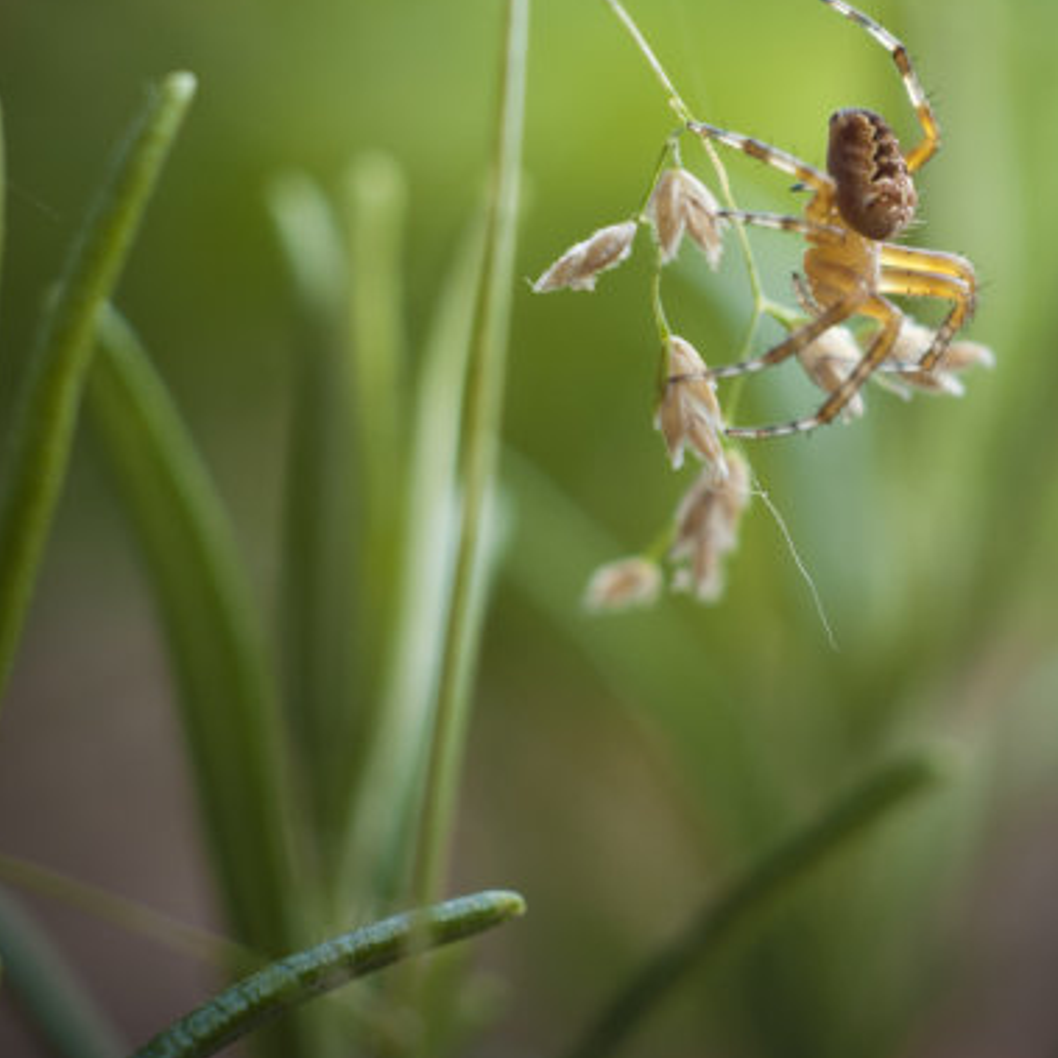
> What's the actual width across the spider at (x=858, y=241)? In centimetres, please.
Just about 0.9 centimetres.
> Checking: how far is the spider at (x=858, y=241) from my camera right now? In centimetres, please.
Somewhere near 7.7 centimetres.
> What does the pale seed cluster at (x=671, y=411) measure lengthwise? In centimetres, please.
Around 1.3 centimetres, longest side.
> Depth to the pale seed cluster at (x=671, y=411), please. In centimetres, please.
6.7 centimetres or so.
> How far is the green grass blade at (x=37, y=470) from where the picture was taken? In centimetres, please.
About 7.2 centimetres from the camera.
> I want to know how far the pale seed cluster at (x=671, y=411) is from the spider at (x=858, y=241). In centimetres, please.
Around 1.3 centimetres, point to point.
